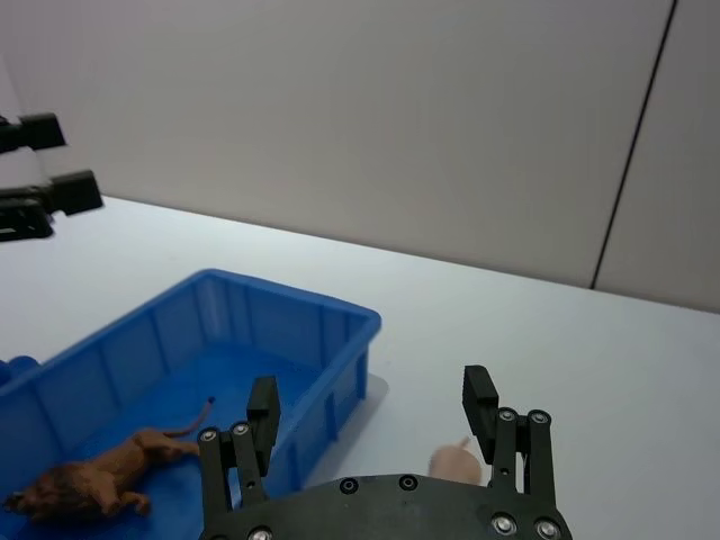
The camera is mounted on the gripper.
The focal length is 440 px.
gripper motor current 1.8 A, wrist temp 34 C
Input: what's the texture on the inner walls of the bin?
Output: vertical ribs
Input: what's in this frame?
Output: A wrist camera view of a white table with a blue plastic bin holding a brown toy animal, a small pinkish object beside it, and black gripper parts in view.
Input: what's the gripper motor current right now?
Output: The gripper motor is drawing 1.8 A.
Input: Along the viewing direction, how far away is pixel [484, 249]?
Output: Roughly 21.4in.
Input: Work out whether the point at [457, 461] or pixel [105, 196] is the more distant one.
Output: The more distant is pixel [105, 196].
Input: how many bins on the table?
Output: just one
